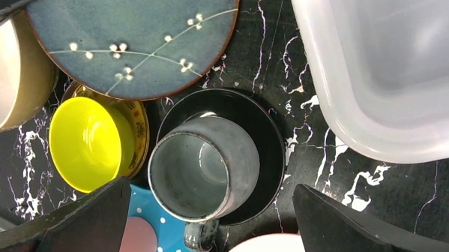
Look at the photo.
If you pull the small yellow bowl at <91, 136> toward the centre of the photo, on which side of it are you, left or right? Format: JSON
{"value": "right"}
If something struck the small yellow bowl at <91, 136> on its right as seen in the photo, would the small yellow bowl at <91, 136> move toward the edge or the middle of the frame? Format: JSON
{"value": "the edge"}
